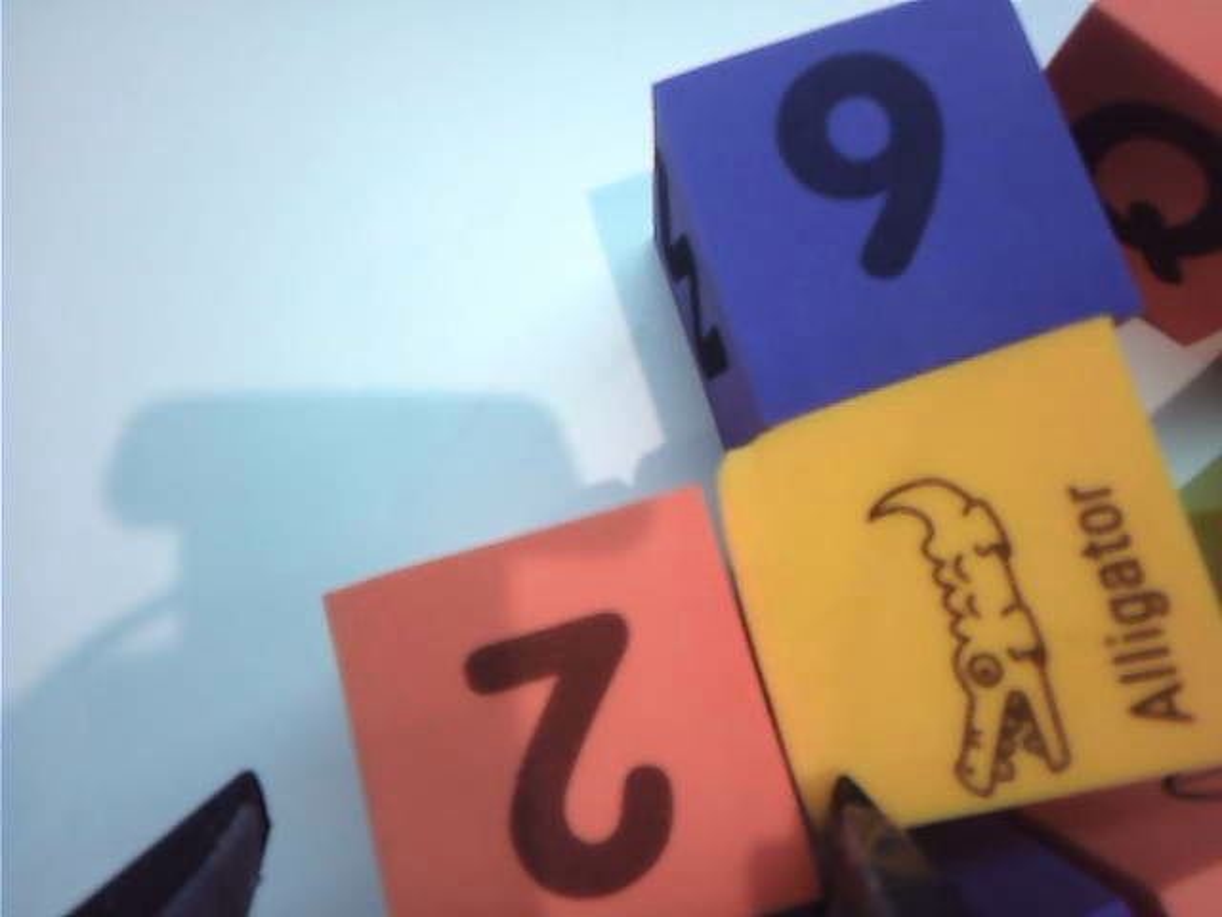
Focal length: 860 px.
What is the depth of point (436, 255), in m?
0.170
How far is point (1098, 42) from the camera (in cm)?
12.1
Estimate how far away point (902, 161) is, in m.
0.115
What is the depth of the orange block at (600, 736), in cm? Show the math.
Real size ≈ 4.9 cm
Edge pixels: (368, 803), (761, 690)
Size in the image = √((761 - 368)² + (803 - 690)²) = 409 px
Depth = focal length · real size / size in the image = 860 · 4.9 / 409 = 10.3 cm
